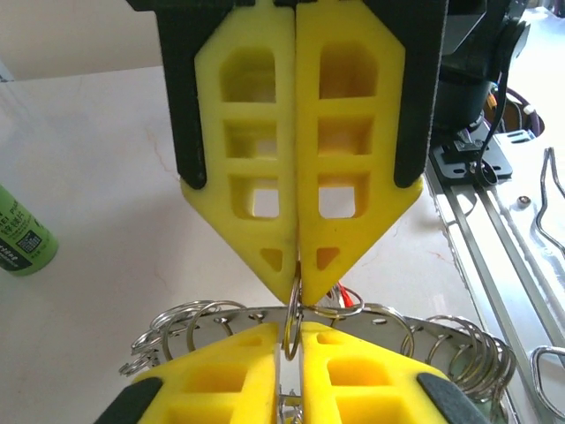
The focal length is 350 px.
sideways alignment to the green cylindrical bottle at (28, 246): Left by 23.4 centimeters
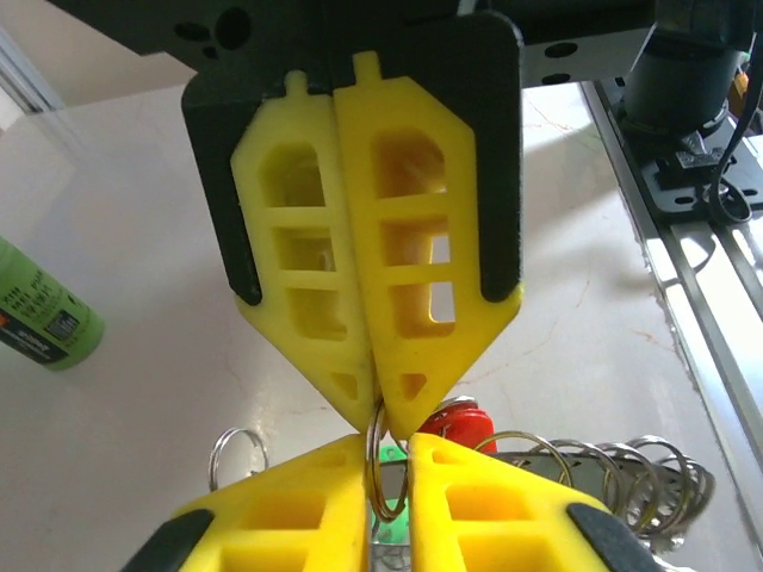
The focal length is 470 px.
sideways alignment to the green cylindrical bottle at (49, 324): Left by 22.0 centimeters
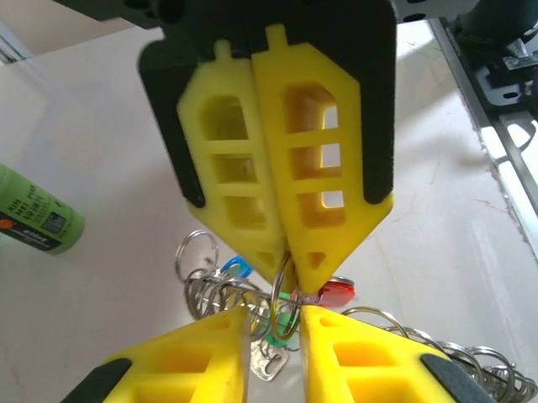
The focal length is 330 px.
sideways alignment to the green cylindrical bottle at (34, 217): Left by 20.8 centimeters
